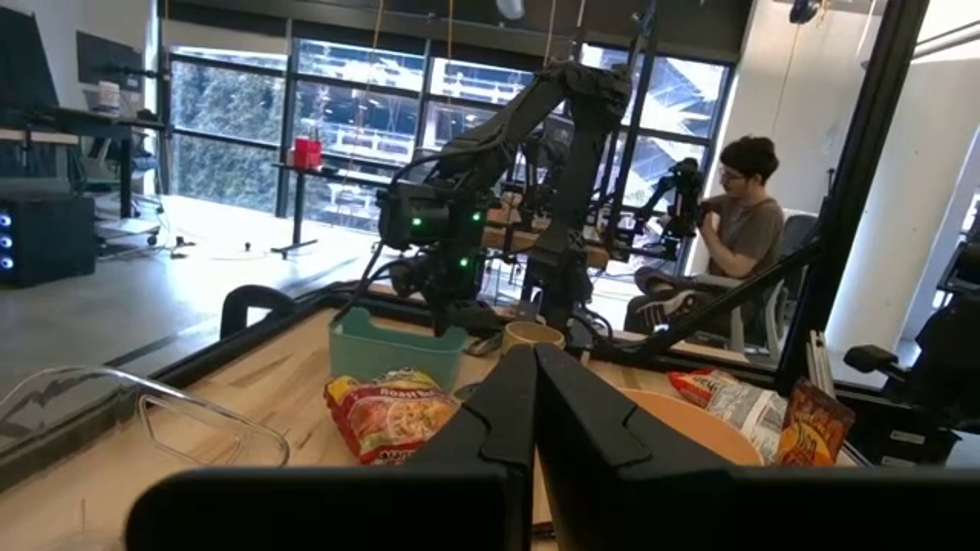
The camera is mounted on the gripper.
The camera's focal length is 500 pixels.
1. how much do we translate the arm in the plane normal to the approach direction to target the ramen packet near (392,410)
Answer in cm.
left: 9.6 centimeters; down: 19.2 centimeters
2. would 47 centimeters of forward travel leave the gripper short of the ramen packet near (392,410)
no
